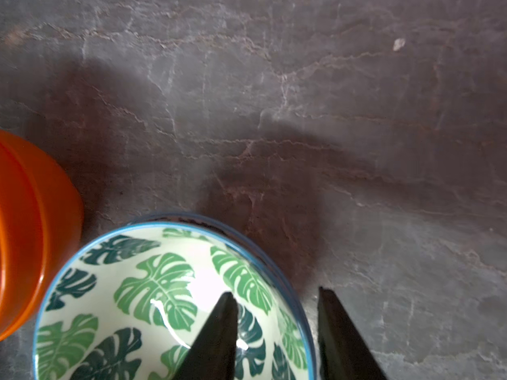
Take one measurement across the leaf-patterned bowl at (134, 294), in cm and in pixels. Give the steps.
Physical size ~ 11.0 cm
Opposite edges: (42, 307), (301, 307)
Apparent size = 301 - 42 = 259 px
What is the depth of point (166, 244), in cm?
14.3
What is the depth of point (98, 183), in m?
0.192
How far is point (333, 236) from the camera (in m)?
0.168
